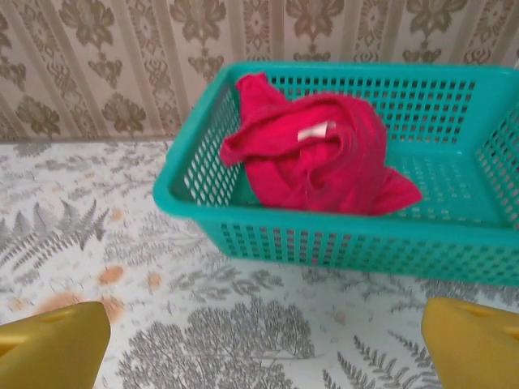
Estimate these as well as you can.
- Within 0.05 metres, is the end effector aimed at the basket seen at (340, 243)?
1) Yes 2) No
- 2
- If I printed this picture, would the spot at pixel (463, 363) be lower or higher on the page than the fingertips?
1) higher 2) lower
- 2
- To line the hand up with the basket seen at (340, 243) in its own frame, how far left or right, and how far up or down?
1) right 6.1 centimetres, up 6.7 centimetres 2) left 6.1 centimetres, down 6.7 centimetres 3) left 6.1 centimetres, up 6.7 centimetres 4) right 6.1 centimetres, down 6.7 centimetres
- 4
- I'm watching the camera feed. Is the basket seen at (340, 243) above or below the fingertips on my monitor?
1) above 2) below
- 1
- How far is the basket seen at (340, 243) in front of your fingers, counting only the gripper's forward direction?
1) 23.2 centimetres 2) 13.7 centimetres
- 2
